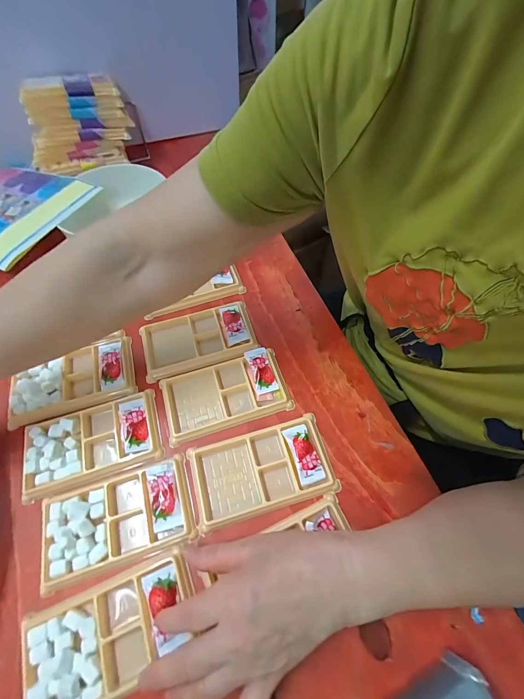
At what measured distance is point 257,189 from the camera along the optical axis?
19.9 centimetres

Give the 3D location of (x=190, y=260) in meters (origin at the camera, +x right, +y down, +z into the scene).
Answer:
(-0.058, -0.072, 0.248)

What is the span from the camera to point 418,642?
250 millimetres

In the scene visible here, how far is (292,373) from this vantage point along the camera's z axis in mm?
368

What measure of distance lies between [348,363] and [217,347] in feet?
0.540

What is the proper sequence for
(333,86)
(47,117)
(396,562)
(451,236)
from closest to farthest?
(333,86) → (451,236) → (396,562) → (47,117)

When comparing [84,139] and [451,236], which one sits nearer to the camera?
[451,236]

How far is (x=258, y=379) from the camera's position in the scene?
13.69 inches

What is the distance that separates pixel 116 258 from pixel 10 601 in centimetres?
31.0

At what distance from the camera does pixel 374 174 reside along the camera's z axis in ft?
0.583

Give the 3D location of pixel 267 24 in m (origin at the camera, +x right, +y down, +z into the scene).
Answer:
(0.027, -1.535, 1.444)

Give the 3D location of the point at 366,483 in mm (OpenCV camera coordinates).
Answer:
(105, 134, 307)

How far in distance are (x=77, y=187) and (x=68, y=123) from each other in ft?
0.418

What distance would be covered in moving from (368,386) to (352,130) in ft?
0.856

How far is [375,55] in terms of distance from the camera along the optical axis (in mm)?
144

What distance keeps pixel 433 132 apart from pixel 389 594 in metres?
0.291

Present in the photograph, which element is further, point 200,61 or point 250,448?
point 200,61

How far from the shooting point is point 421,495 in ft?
0.972

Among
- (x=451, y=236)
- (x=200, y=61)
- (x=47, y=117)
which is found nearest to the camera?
(x=451, y=236)

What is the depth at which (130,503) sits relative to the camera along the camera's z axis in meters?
0.300

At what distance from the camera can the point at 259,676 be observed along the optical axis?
20.5 cm

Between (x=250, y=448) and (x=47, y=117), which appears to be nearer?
(x=250, y=448)

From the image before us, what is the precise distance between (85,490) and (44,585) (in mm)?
74
